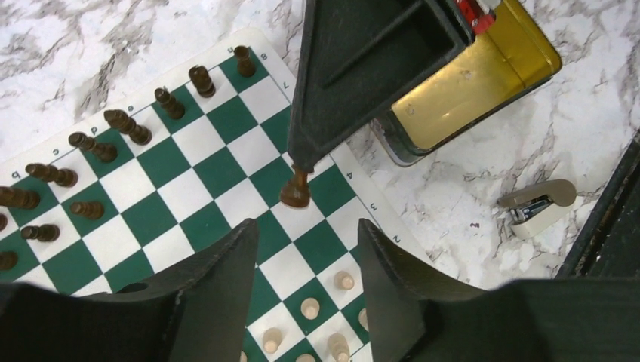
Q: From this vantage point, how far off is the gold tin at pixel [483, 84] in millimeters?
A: about 341 millimetres
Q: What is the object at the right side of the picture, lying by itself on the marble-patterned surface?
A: It is a small stapler.
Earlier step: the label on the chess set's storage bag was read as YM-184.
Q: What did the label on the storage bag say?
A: YM-184
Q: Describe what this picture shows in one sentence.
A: A dark gripper holds a brown chess piece over a green and white chessboard on a marble-patterned surface, with a gold tin and a small stapler nearby.
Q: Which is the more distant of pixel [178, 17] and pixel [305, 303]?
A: pixel [178, 17]
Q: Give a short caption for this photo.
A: Gripper holding a brown chess piece
